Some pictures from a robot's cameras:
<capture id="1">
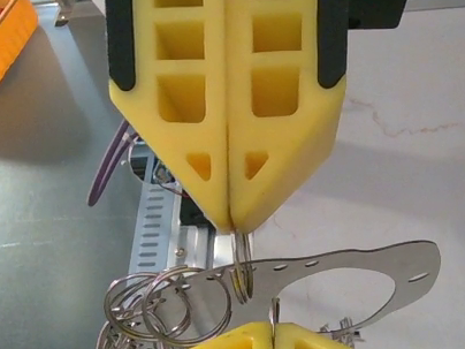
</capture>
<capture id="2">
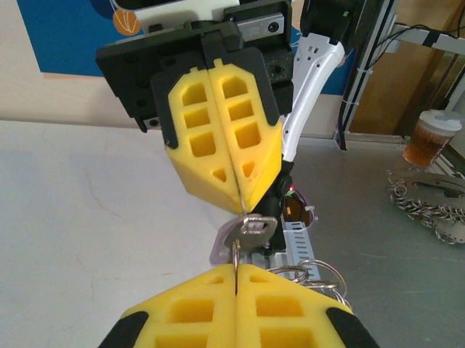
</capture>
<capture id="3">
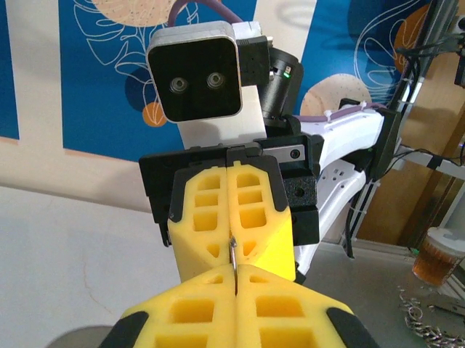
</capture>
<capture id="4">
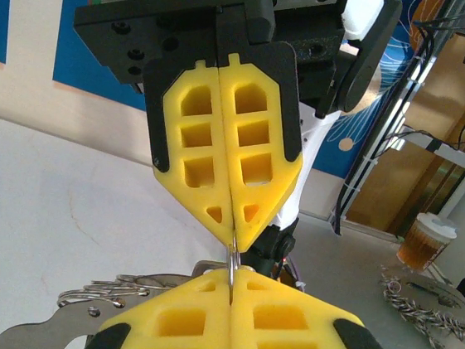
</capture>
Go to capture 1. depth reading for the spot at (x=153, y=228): 19 inches
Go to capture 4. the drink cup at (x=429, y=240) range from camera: 30 inches
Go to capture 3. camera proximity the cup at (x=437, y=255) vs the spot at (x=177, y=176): the spot at (x=177, y=176)
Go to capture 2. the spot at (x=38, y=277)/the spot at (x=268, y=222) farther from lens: the spot at (x=38, y=277)
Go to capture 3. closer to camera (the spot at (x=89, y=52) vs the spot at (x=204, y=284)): the spot at (x=204, y=284)
